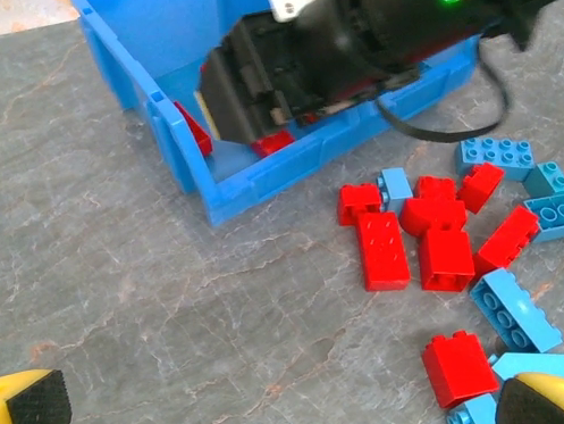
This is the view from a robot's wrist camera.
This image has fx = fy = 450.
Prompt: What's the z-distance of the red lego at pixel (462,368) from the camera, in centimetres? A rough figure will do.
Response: around 29 cm

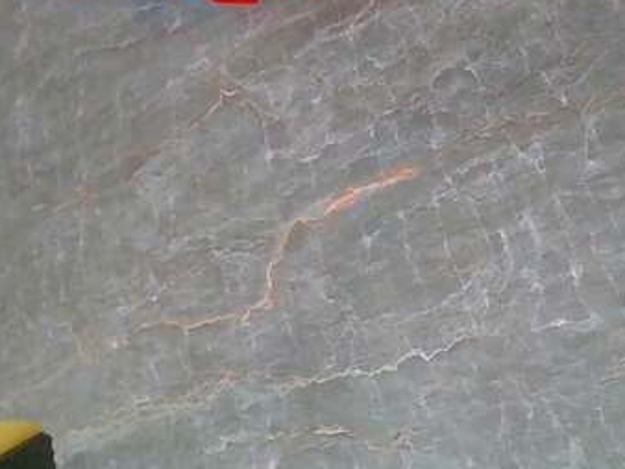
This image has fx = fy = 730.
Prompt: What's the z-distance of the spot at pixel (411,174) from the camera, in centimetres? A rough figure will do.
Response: around 34 cm

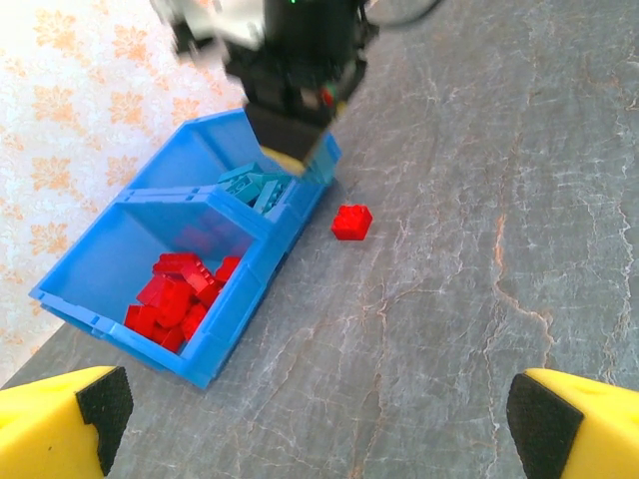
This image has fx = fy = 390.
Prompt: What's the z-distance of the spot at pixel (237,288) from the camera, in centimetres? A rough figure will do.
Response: around 37 cm

